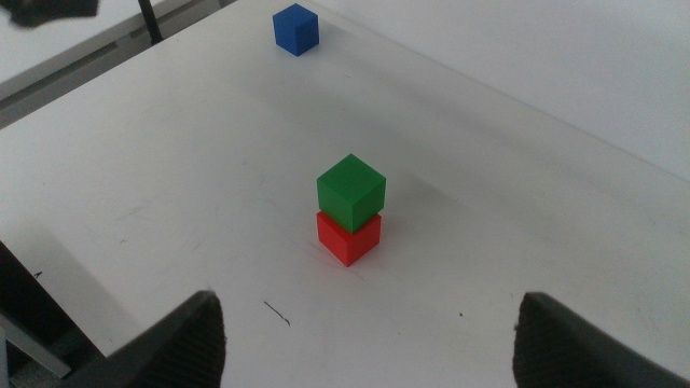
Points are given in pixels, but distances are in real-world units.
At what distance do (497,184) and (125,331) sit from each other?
459 millimetres

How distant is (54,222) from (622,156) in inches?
28.32

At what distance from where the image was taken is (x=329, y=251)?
21.53 inches

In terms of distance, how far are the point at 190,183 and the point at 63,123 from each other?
8.68 inches

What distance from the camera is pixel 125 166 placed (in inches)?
24.45

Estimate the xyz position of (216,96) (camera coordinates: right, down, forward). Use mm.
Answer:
(-177, -146, 709)

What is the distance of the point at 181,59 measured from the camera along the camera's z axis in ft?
2.50

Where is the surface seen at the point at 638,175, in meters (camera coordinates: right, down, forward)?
(0.390, -0.028, 0.635)

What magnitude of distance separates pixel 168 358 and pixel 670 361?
544 mm

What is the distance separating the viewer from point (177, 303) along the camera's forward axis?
1.660 feet

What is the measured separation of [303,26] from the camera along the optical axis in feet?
2.45

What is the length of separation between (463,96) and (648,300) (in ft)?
1.19

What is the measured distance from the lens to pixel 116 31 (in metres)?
0.84

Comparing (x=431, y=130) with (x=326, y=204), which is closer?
(x=326, y=204)

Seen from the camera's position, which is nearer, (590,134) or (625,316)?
(625,316)

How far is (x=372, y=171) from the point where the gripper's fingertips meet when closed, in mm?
367

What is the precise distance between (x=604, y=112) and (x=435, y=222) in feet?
0.94

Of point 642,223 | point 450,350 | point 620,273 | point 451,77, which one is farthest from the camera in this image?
point 451,77

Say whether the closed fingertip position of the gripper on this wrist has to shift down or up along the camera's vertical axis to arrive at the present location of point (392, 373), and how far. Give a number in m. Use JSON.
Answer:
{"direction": "down", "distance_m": 0.135}

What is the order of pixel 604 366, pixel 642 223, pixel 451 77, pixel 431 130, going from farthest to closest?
pixel 451 77
pixel 431 130
pixel 642 223
pixel 604 366

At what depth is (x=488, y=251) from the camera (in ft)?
1.81

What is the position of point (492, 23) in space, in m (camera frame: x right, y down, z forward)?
(0.214, -0.240, 0.677)

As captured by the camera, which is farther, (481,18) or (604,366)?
(481,18)

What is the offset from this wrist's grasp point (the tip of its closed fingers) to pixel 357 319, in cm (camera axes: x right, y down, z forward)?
(1.3, 9.3, 37.7)

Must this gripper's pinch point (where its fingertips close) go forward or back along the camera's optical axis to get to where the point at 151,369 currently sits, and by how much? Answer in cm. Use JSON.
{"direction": "back", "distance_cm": 3.8}

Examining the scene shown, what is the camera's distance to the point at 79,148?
2.102 ft

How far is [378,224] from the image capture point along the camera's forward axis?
1.717 ft
